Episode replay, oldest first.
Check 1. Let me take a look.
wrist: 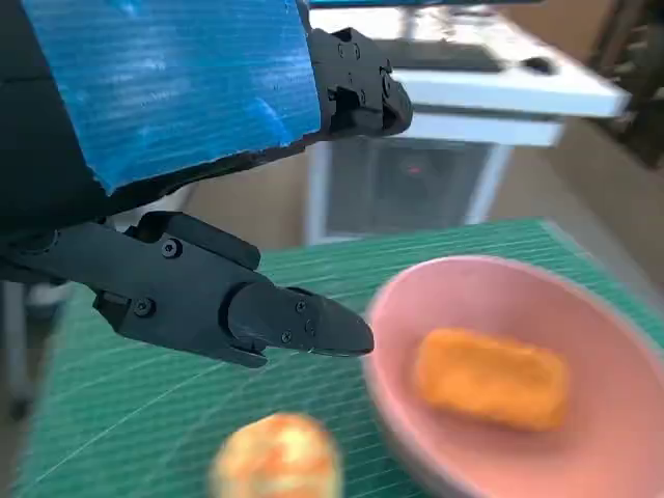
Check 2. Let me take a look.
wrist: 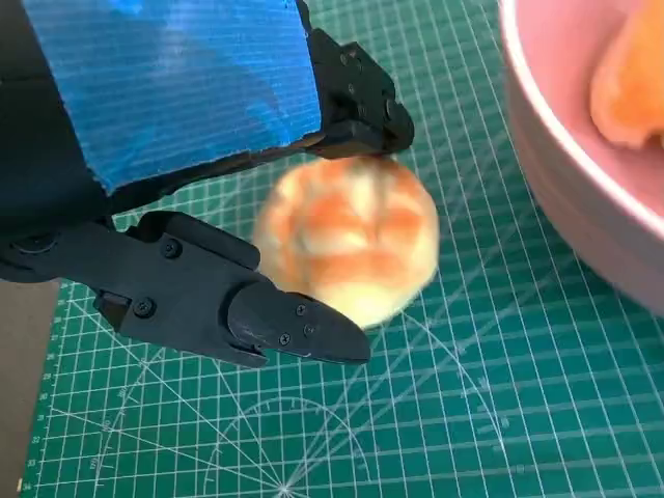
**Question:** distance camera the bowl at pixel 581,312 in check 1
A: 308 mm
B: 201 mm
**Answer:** A

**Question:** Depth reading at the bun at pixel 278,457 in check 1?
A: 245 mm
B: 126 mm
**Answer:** A

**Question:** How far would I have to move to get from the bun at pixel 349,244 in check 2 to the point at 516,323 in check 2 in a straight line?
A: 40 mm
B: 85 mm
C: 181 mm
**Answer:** B

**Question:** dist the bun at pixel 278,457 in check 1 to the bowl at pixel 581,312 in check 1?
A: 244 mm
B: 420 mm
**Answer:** A

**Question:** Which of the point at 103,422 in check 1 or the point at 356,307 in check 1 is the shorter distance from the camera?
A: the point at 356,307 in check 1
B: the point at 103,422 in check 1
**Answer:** B

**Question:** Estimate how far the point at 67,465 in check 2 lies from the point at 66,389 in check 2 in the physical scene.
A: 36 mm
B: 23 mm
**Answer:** A

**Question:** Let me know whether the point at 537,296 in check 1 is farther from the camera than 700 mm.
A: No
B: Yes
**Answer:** A

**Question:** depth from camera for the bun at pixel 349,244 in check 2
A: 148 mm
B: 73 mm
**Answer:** A

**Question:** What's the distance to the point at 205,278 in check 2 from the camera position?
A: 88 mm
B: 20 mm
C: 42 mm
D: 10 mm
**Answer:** A

